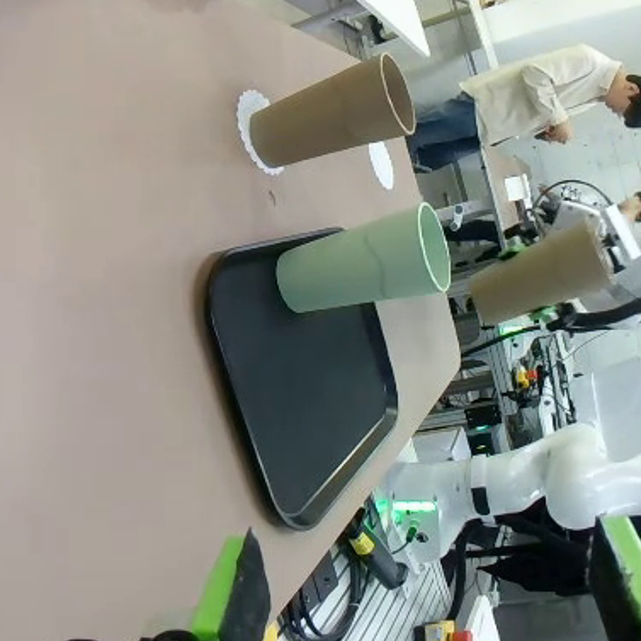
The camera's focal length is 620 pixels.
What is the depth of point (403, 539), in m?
1.046
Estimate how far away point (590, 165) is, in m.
5.176
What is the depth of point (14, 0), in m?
0.326
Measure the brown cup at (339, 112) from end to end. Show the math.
True size: about 16.8 cm
Edge pixels: (252, 142), (407, 90)
Size in pixels = sqrt((407 - 252)^2 + (142 - 90)^2) = 163 px
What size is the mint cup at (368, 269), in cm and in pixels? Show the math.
True size: about 17.2 cm
Edge pixels: (284, 299), (446, 242)
Size in pixels = sqrt((446 - 284)^2 + (299 - 242)^2) = 172 px
